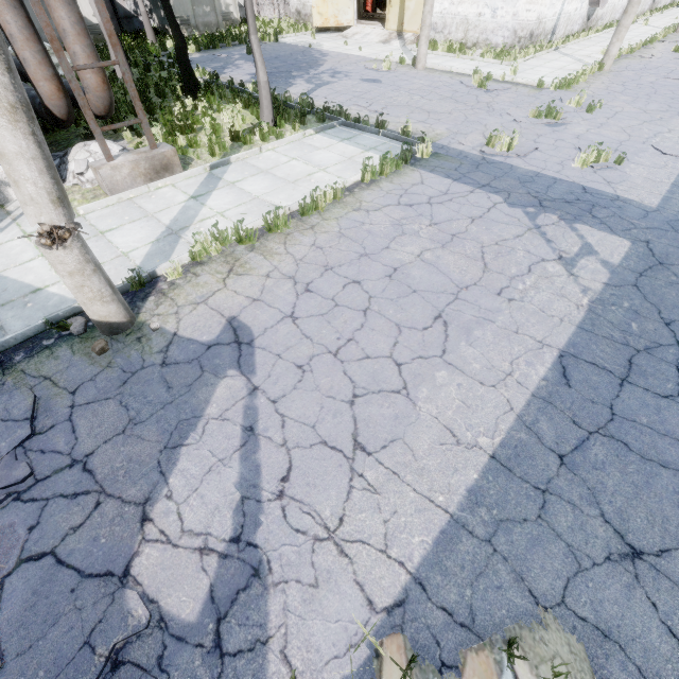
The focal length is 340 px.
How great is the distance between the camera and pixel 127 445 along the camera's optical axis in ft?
12.2

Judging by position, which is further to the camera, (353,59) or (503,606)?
(353,59)

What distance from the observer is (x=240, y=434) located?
3.79 m

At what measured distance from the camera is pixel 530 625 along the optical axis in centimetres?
266

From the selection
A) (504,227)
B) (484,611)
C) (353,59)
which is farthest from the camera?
(353,59)

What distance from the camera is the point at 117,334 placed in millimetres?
4793

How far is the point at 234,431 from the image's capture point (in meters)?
3.82

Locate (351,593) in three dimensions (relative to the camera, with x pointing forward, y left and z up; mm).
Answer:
(2840, -102, -2125)

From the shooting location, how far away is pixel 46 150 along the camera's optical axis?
3.34 m

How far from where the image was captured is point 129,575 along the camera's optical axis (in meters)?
2.93

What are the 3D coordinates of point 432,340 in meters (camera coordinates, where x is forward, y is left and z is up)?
(4.72, -1.29, -0.01)

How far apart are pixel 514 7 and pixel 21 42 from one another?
21.7m

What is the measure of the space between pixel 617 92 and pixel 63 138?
19.8 m

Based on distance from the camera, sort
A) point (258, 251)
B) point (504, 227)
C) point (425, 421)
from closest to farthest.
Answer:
point (425, 421), point (258, 251), point (504, 227)

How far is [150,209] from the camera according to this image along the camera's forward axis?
7.19 meters

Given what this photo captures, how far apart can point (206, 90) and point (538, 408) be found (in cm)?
1488

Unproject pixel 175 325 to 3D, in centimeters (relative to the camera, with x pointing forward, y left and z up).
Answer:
(492, 238, 21)

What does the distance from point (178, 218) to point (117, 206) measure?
156 centimetres

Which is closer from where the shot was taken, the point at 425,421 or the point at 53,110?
the point at 425,421

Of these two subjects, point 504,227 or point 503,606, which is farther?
point 504,227

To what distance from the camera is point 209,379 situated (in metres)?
4.29

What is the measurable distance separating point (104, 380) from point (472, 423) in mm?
4523

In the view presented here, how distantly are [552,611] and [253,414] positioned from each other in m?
3.28
